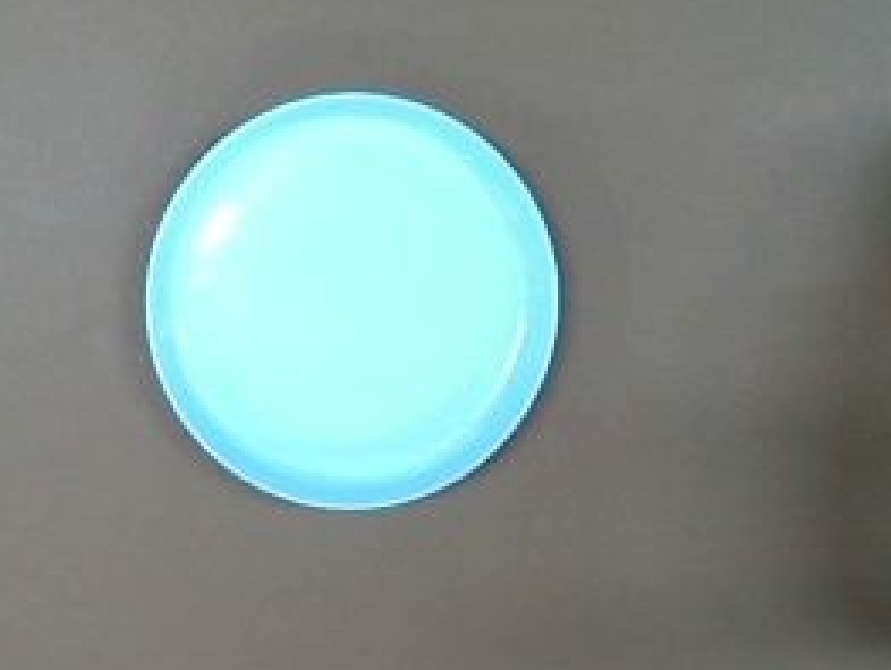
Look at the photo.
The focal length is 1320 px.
Width-wise, the light blue plate comes in at 185 millimeters.
